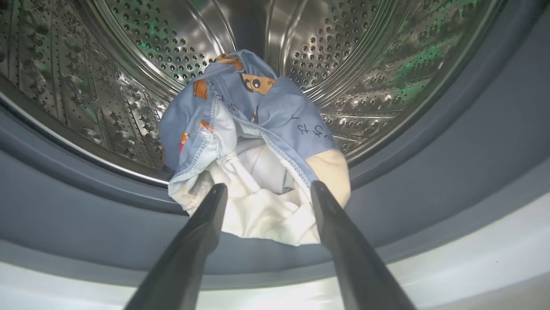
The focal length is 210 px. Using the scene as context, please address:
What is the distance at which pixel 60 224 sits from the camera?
134mm

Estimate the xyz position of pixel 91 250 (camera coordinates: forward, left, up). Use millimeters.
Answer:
(135, 120, -66)

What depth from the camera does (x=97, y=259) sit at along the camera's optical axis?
0.13 meters

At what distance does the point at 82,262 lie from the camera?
127mm

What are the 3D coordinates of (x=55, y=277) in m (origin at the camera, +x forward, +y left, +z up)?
(0.117, 0.128, -0.075)

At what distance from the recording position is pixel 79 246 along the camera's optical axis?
0.433 ft

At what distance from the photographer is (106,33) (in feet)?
1.04

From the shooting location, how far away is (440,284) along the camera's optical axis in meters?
0.14

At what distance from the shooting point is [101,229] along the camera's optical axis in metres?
0.15

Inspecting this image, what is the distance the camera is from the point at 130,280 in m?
0.13

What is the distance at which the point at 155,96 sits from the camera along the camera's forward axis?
1.167 ft

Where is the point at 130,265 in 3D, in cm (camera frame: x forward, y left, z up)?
(14.0, 9.6, -7.8)

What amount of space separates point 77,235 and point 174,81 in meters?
0.31
